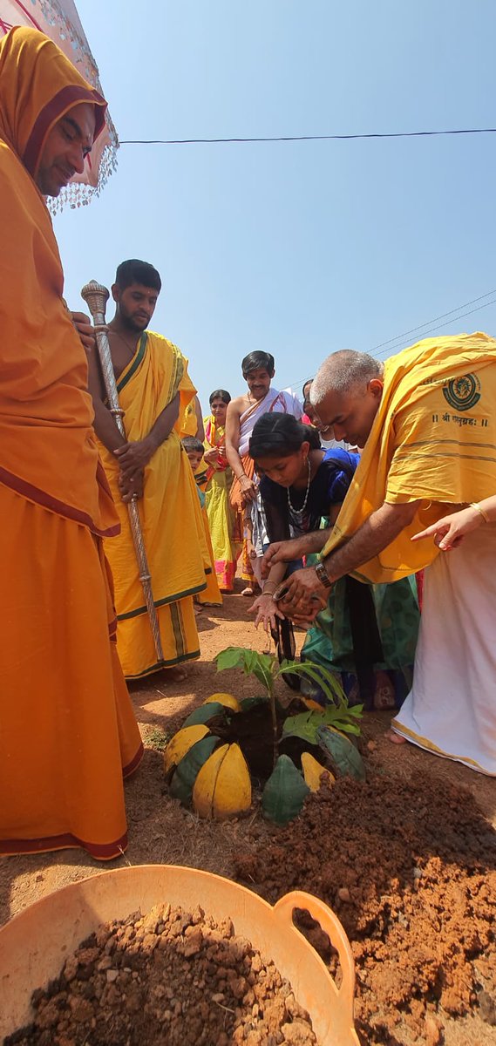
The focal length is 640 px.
Find the distance between the woman in blue top and the camera. [m]

I'd say 2.33 metres.

Give an estimate of the overall length of the ornate metal staff at (109, 380). [m]

Approximately 1.46 metres.

How much length does the man holding staff at (150, 481) have? [m]

1.66 metres or so.

